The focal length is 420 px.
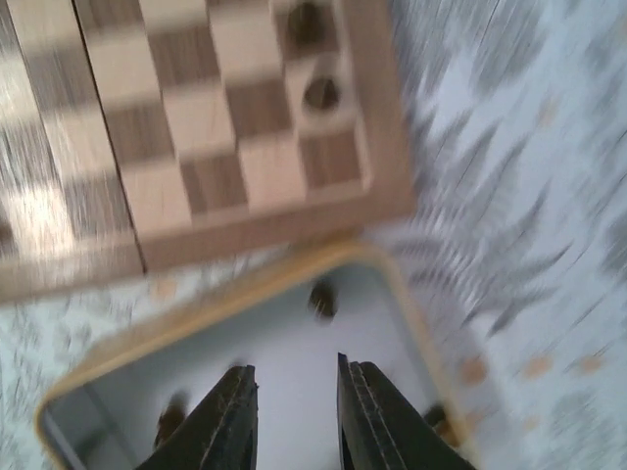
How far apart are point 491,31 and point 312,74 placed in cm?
10.9

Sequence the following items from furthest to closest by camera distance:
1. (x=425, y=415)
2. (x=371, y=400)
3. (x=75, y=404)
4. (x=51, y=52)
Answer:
(x=425, y=415) > (x=75, y=404) > (x=51, y=52) > (x=371, y=400)

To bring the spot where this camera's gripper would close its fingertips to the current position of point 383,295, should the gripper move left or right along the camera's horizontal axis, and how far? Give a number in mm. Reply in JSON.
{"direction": "right", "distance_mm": 43}

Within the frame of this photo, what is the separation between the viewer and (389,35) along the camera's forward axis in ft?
0.675

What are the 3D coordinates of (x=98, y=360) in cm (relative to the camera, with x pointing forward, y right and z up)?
(22.2, -11.7, -6.8)

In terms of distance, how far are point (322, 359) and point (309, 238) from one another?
0.081m

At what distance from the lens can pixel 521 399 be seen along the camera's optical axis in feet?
0.902

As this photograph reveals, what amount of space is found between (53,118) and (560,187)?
0.278 meters

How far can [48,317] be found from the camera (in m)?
0.233

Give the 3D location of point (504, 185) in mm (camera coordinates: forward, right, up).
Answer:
(250, 111, 29)

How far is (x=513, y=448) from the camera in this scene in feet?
0.919

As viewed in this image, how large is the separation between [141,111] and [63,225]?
0.225 ft

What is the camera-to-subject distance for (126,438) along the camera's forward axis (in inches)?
9.65

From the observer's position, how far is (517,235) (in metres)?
0.256

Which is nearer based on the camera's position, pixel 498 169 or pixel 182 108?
pixel 182 108

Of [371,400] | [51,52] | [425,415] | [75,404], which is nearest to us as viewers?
[371,400]

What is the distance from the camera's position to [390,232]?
24.7 centimetres

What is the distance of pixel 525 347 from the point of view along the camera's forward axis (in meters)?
0.269

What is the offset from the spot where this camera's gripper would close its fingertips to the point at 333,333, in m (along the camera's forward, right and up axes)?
(0.155, 0.014, -0.024)

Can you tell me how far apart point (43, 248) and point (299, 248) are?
131 mm

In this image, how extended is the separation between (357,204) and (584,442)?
0.761 ft

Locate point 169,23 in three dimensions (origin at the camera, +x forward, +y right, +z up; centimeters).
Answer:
(19.3, -6.7, 9.8)

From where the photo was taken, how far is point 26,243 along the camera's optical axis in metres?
0.201

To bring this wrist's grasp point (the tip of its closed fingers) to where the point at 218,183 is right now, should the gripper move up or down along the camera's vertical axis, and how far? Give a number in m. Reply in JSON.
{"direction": "up", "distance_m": 0.060}

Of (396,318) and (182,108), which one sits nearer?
(182,108)

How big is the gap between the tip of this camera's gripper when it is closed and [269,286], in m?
0.116

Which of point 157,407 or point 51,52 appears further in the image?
point 157,407
